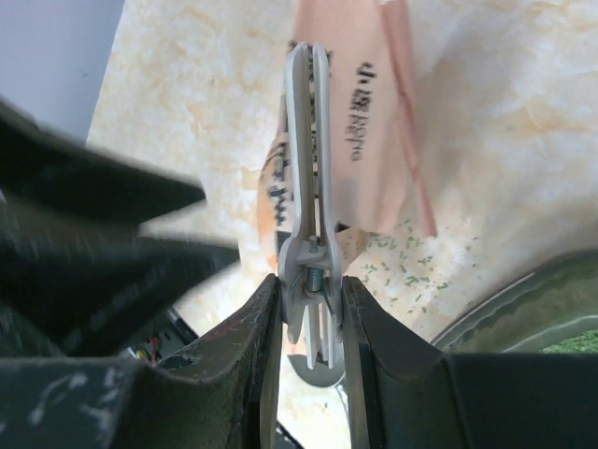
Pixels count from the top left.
sensor-to-point at 195,71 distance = 53.5 centimetres
the point at 303,242 ↔ the point at 346,23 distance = 19.1 centimetres
more distant: the point at 346,23 or the point at 67,103 = the point at 67,103
measured depth of the point at 303,242 = 14.1 centimetres
